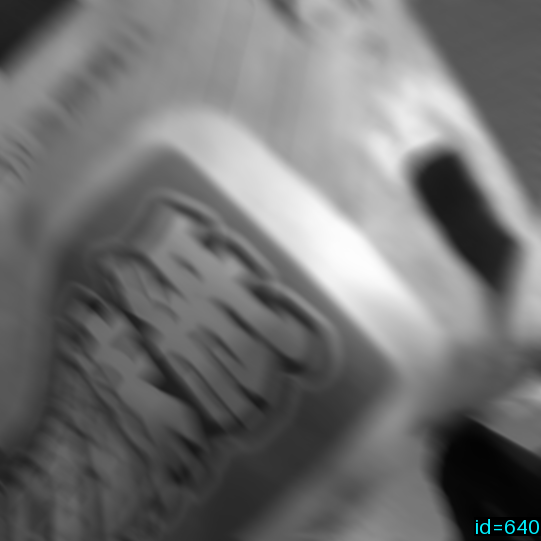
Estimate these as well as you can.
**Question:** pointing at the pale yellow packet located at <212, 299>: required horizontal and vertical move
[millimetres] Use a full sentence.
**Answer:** Move 3 millimeters to the right and 41 millimeters up to align with the pale yellow packet located at <212, 299>.

